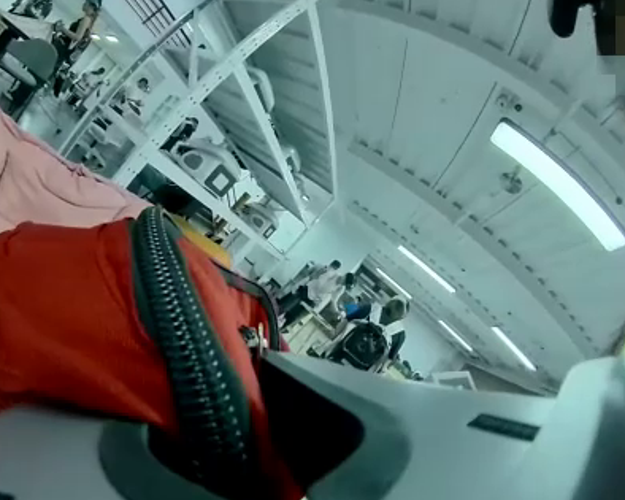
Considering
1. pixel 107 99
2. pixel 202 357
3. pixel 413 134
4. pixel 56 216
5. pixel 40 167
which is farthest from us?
pixel 413 134

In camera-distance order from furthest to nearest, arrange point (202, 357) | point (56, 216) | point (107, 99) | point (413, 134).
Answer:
point (413, 134), point (107, 99), point (56, 216), point (202, 357)

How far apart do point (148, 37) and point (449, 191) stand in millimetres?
6063

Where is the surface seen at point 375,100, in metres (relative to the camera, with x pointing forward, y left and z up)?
(2.208, -0.692, 1.452)

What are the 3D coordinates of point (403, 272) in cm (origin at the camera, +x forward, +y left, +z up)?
(402.2, -149.1, -36.6)

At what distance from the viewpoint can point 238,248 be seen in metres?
2.475

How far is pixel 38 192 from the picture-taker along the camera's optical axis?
0.327 meters

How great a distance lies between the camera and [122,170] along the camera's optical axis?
1.770ft

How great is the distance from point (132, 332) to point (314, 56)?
1232 mm

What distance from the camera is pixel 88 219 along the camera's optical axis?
47.4cm

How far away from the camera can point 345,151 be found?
10.220 feet

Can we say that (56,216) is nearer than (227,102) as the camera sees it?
Yes

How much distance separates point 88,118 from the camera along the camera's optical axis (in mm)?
659

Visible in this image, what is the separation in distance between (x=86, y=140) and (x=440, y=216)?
4287 mm

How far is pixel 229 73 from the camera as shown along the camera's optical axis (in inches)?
24.39

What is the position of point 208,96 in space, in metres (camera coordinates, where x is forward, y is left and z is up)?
(1.050, 0.515, 0.833)

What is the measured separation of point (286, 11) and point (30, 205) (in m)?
0.995

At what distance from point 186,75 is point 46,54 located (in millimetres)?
1437

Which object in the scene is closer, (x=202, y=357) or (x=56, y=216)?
(x=202, y=357)

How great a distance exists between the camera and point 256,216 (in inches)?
83.46

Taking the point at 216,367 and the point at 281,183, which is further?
the point at 281,183

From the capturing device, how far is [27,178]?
0.294m

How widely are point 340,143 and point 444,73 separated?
65.54 inches
